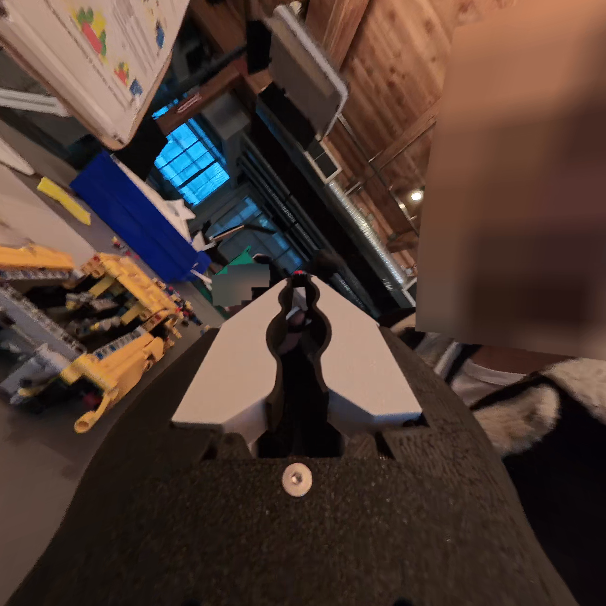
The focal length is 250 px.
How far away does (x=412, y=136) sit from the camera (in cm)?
262.1

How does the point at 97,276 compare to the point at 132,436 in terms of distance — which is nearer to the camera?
the point at 132,436

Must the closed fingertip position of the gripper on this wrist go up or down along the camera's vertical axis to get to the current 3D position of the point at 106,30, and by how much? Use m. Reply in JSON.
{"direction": "up", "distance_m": 0.345}

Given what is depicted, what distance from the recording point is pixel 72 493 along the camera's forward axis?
13.2 centimetres

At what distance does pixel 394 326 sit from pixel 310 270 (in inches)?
7.52

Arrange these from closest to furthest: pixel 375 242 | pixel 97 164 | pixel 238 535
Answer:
pixel 238 535 < pixel 97 164 < pixel 375 242

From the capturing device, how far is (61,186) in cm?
48.1

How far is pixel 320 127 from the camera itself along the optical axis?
85.0 centimetres

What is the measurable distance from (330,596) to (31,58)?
46.9 cm

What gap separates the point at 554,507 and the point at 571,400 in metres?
0.093

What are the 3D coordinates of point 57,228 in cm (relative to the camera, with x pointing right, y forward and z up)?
(-32.4, 33.5, 9.8)

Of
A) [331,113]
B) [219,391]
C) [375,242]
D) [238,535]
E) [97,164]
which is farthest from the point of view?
[375,242]

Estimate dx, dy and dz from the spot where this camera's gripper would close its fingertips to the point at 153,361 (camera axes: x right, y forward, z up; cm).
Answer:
(-12.0, 5.1, -6.1)

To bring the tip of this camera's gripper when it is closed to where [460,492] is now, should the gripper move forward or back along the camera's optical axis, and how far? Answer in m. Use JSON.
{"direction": "back", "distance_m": 0.102}

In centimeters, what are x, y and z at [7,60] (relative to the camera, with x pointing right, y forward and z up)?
(-329.7, 283.2, 270.6)

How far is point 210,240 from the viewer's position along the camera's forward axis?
1.627m

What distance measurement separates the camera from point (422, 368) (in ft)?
0.258

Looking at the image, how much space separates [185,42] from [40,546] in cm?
661.8

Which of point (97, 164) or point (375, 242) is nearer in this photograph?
point (97, 164)

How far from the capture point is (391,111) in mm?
3025

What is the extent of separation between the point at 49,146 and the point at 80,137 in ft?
3.158

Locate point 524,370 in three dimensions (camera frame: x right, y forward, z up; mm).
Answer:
(256, 294, -78)

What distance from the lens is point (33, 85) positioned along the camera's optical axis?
10.777 feet

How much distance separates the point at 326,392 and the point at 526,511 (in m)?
0.258

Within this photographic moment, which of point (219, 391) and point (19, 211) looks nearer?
point (219, 391)

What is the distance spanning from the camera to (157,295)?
24.2 centimetres

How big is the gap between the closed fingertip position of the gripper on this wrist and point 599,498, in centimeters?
27.0
